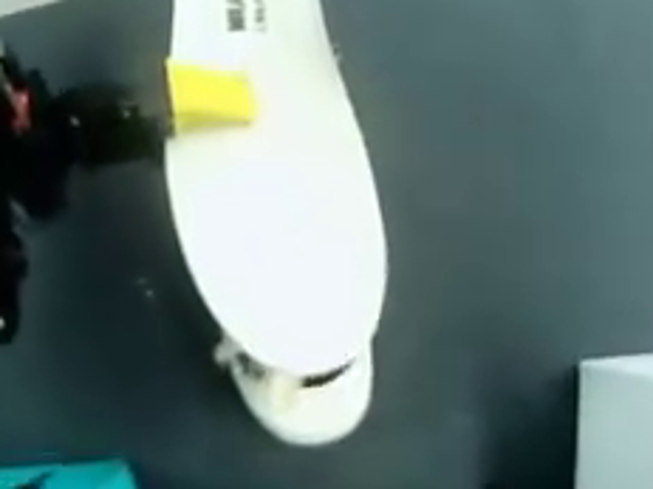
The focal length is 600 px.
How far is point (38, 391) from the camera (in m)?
0.457
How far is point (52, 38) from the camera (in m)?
0.464
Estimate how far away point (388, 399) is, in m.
0.441
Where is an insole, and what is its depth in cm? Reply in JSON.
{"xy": [272, 162], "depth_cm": 23.9}
